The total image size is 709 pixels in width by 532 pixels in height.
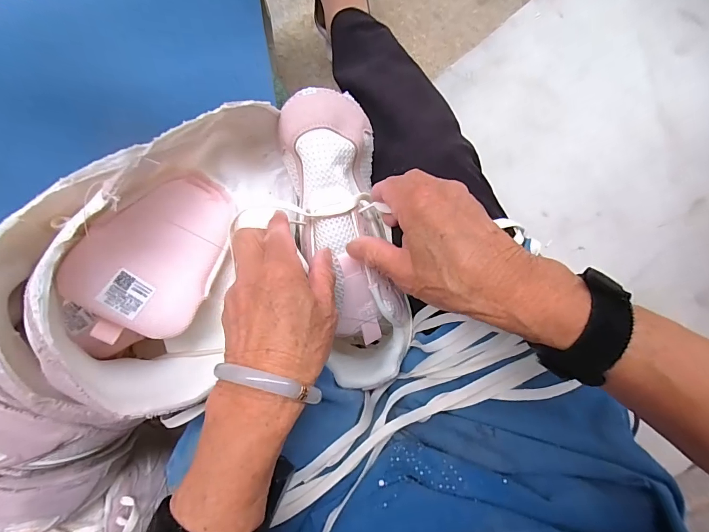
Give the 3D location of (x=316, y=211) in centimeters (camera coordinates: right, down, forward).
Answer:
(-2.9, -4.2, 29.1)

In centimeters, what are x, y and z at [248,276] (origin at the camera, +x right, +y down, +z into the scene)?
(-6.7, 0.6, 24.1)

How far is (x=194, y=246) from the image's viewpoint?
0.27 metres

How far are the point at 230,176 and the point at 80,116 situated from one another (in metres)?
0.33

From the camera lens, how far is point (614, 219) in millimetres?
632

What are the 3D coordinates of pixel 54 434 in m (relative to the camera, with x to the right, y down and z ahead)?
(-0.199, 0.112, 0.253)

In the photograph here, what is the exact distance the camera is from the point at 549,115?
2.046 feet

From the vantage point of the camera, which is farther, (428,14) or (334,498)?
(428,14)

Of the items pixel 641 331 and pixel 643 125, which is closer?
pixel 641 331

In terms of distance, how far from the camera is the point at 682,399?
0.590 feet

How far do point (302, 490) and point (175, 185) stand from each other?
0.24 m

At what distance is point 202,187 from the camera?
0.29 m

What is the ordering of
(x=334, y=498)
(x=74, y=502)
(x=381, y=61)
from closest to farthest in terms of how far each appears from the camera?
(x=334, y=498), (x=74, y=502), (x=381, y=61)

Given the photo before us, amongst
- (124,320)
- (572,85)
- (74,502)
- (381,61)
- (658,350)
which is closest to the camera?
(658,350)

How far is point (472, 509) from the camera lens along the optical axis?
260mm

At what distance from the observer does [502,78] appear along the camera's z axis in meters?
0.63

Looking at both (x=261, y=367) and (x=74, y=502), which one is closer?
(x=261, y=367)

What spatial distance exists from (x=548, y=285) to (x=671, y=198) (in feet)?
2.06

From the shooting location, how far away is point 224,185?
297 mm

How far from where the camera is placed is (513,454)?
272 mm

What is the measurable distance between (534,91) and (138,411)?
69.4cm

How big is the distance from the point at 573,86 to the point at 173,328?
68.3 centimetres

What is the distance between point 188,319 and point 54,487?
0.19 meters
